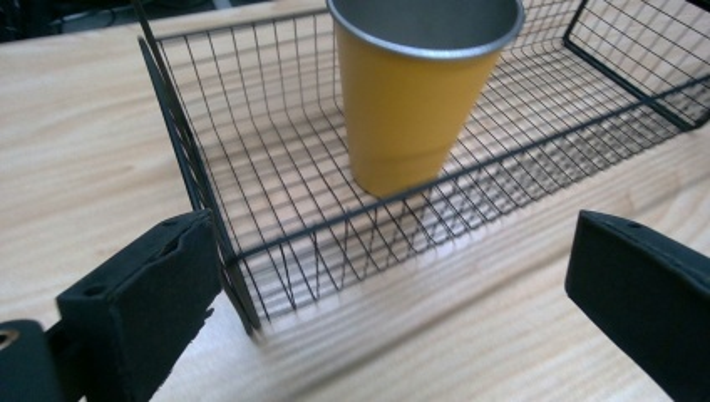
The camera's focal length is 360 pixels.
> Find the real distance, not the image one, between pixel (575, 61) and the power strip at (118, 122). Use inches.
The camera can't see the power strip from here.
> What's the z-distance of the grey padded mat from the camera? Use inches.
I'd need a view that shows the grey padded mat, and this one doesn't.
